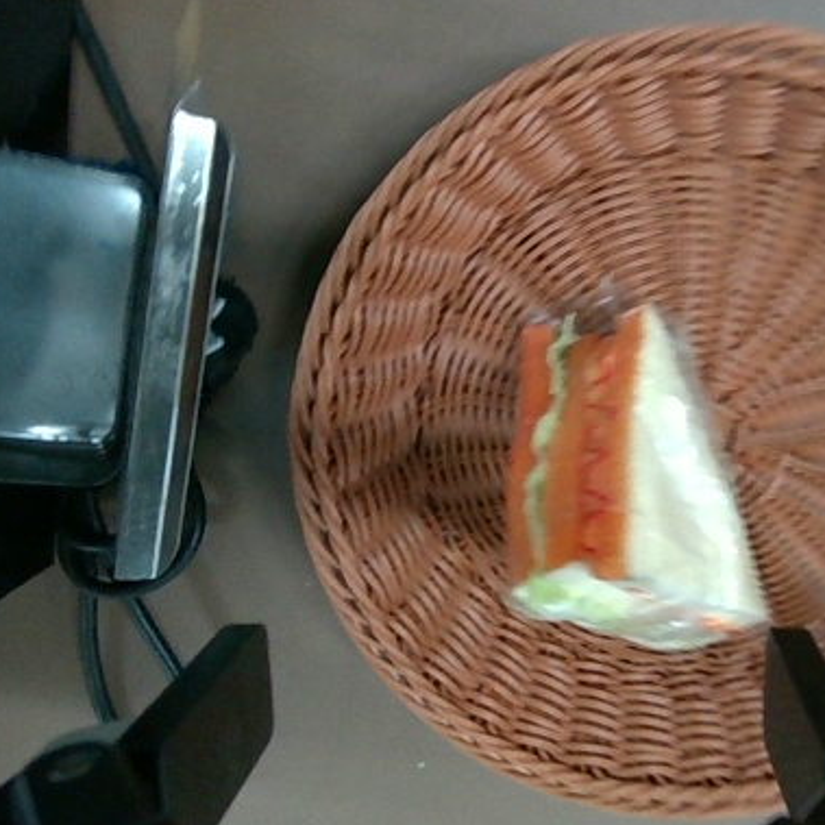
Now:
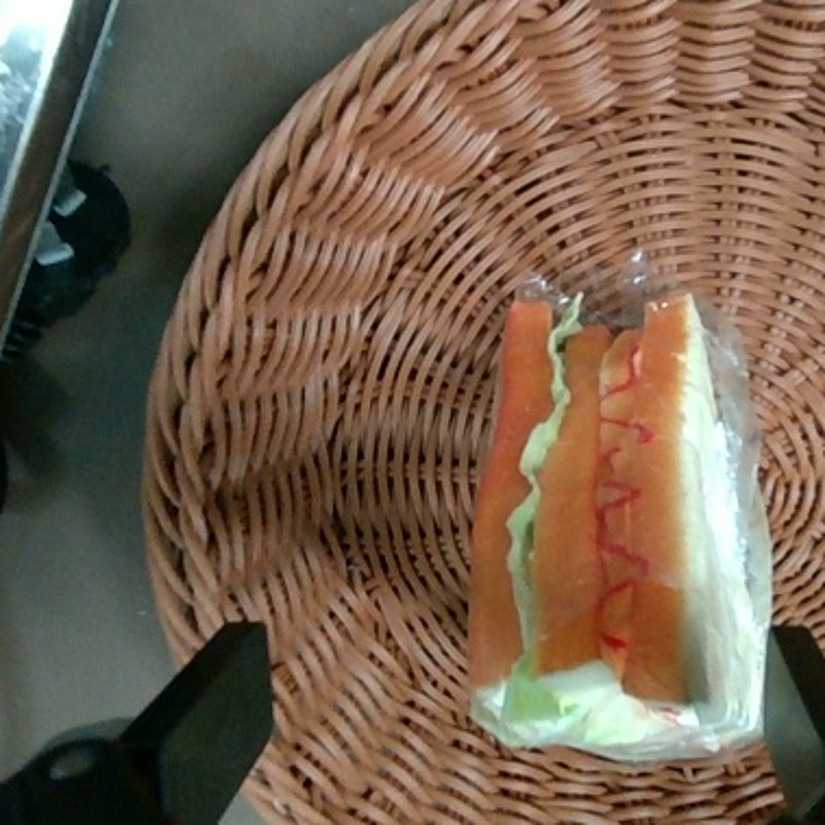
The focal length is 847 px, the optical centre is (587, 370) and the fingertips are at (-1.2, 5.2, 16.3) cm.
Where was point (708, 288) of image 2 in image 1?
[668, 294]
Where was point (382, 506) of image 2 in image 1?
[459, 486]
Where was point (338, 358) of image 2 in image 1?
[411, 385]
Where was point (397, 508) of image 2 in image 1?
[470, 486]
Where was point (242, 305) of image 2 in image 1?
[339, 363]
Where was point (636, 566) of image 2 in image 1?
[602, 501]
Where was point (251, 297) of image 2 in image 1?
[343, 356]
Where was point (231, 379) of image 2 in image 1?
[340, 413]
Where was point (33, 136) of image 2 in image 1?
[196, 283]
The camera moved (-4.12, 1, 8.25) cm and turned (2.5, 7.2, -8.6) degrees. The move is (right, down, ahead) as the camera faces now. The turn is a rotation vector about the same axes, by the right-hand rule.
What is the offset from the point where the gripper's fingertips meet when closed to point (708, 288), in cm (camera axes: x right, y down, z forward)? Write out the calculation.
In image 1: (668, 294)
Lens distortion: small
With the camera's turn undone = (668, 294) rotated by (-2.5, -7.2, 8.6) degrees = (569, 336)
Parallax in x = 569 − 708 = -139 px
Pixels from centre = 569 − 587 = -18 px
Depth = (focal length × move right − pixels from centre × move ahead) ÷ parallax = (847 × (-4.12) − (-18) × 8.25) ÷ (-139) = (-3489.64 − (-148.5)) ÷ (-139) = -3341.14 ÷ (-139) = 24.0 cm
Right of the camera = (x − centre x) × depth ÷ focal length = (708 − 587) × 24.0 ÷ 847 = 3.4 cm
Down from the camera = (y − centre y) × depth ÷ focal length = (288 − 370) × 24.0 ÷ 847 = -2.3 cm
Offset = (right, down, depth) − fingertips = (3.4, -2.3, 24.0) − (-1.2, 5.2, 16.3) = (4.6, -7.5, 7.7) cm
Between the fingers? no
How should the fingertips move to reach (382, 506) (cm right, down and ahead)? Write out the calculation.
In image 1: (459, 486)
Lens distortion: small
With the camera's turn undone = (459, 486) rotated by (-2.5, -7.2, 8.6) degrees = (327, 498)
Parallax in x = 327 − 382 = -55 px
Pixels from centre = 327 − 587 = -260 px
Depth = (focal length × move right − pixels from centre × move ahead) ÷ parallax = (847 × (-4.12) − (-260) × 8.25) ÷ (-55) = (-3489.64 − (-2145)) ÷ (-55) = -1344.64 ÷ (-55) = 24.4 cm
Right of the camera = (x − centre x) × depth ÷ focal length = (382 − 587) × 24.4 ÷ 847 = -5.9 cm
Down from the camera = (y − centre y) × depth ÷ focal length = (506 − 370) × 24.4 ÷ 847 = 3.9 cm
Offset = (right, down, depth) − fingertips = (-5.9, 3.9, 24.4) − (-1.2, 5.2, 16.3) = (-4.7, -1.3, 8.1) cm
Between the fingers? no
